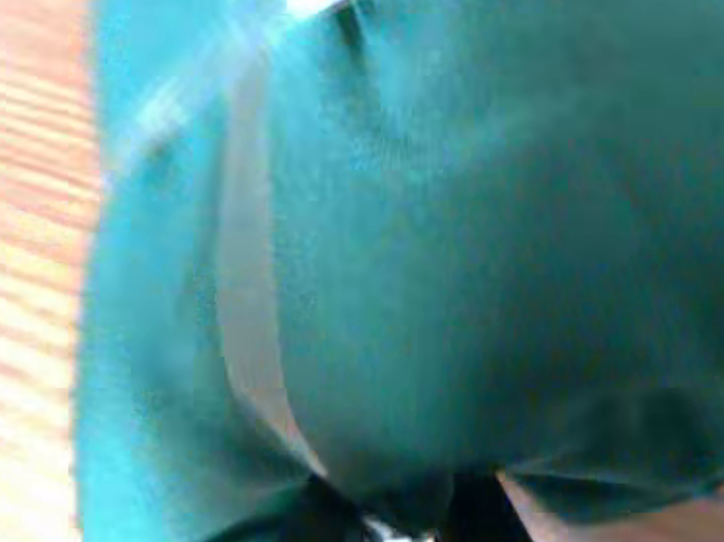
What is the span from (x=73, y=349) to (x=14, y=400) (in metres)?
0.022

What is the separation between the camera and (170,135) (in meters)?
0.172

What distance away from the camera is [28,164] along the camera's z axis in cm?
18.4

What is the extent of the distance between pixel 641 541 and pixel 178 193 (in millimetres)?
135

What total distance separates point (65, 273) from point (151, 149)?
0.136 ft

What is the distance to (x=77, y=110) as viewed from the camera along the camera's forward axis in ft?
0.599

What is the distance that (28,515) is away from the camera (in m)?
0.168

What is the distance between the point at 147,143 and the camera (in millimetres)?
174

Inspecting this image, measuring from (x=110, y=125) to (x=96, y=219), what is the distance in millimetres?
27

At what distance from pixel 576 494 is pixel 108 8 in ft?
0.589

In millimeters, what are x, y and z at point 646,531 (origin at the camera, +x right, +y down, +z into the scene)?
(58, 53, 129)

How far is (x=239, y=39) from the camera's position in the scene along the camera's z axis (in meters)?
0.170

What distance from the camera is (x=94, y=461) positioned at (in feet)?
0.538

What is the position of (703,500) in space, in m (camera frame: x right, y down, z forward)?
(0.069, 0.046, 0.127)

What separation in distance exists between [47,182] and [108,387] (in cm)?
6.2

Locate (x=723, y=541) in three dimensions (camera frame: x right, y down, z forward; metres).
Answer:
(0.072, 0.054, 0.125)

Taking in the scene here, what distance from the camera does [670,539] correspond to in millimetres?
127

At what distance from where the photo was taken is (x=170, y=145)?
0.172 m
